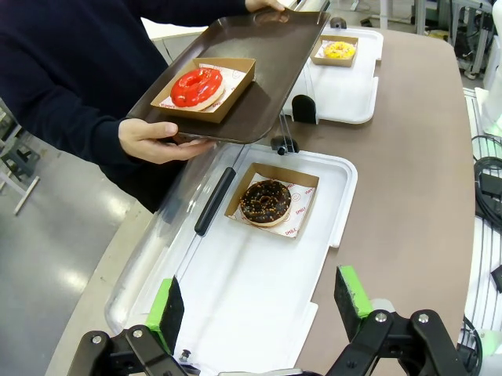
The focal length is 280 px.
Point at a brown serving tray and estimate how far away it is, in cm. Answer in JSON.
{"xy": [279, 39], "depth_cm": 49.6}
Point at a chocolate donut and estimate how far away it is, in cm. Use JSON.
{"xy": [265, 203], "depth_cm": 51.0}
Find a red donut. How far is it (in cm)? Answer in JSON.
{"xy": [198, 89], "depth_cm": 40.9}
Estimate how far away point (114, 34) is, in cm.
51.5
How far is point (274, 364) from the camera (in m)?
0.38
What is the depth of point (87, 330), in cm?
140.5
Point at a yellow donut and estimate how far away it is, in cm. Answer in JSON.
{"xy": [339, 50], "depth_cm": 71.9}
